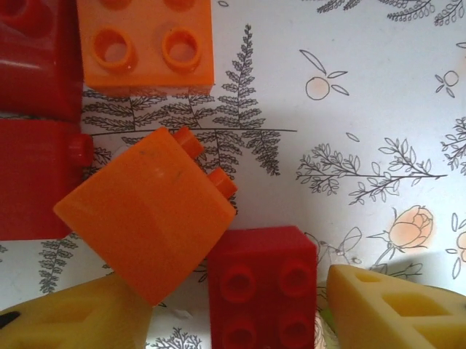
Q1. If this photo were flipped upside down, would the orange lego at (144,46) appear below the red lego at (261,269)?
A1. Yes.

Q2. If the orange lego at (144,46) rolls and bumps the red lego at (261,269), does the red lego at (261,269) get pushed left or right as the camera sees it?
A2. Right.

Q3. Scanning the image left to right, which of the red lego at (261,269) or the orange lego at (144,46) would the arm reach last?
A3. The red lego.

